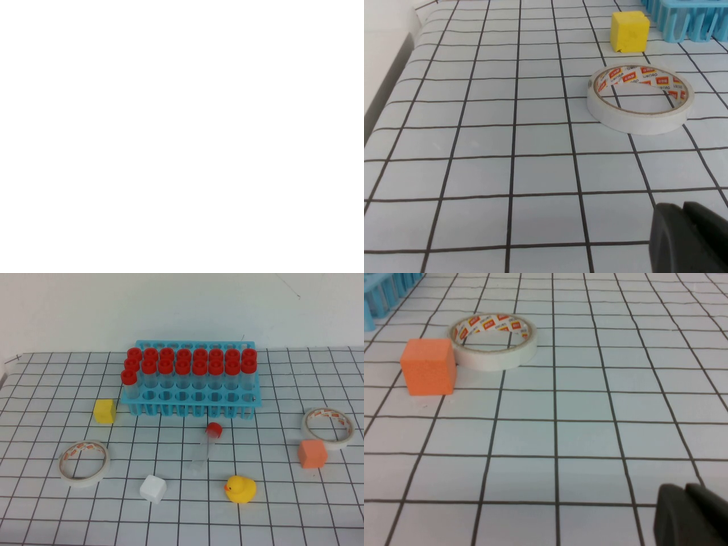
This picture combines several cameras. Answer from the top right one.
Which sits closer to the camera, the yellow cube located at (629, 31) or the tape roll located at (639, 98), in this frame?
The tape roll.
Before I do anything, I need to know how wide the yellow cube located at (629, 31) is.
Around 4.7 centimetres.
